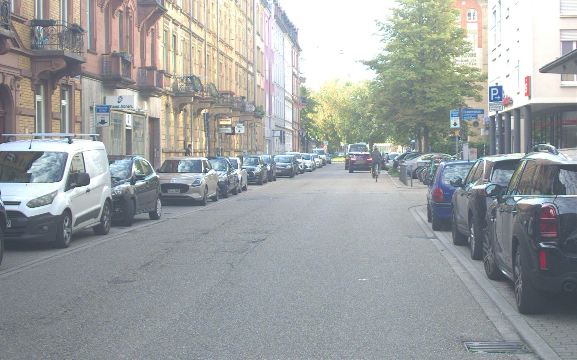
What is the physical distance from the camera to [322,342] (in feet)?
27.4

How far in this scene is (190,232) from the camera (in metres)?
19.2

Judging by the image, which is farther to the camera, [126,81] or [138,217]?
[126,81]

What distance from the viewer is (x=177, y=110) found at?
50548mm

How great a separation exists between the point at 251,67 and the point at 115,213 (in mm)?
60667

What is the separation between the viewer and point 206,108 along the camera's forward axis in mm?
58321

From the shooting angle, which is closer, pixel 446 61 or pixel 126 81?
pixel 126 81

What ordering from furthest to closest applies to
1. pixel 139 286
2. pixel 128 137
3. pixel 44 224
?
pixel 128 137 → pixel 44 224 → pixel 139 286

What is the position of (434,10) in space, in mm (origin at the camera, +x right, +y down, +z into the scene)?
(9077, -10186, 63331)

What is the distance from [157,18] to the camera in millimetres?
45079

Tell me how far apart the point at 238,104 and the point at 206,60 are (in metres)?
6.93

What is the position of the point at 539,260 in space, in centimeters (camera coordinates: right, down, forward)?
(228, 75, 926)

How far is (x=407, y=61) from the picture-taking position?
63.1 meters

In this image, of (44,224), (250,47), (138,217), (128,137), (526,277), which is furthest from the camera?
(250,47)

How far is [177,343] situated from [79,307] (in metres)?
2.47

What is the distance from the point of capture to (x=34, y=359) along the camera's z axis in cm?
763

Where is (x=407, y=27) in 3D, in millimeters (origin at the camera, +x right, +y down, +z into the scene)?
(7422, -9107, 63139)

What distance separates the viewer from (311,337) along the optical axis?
8500mm

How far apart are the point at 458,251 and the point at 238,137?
5597 cm

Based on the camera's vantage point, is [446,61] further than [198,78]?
Yes

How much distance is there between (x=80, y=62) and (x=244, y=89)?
144 ft

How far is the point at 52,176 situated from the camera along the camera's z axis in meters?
18.8

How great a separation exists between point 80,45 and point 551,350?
2417 cm
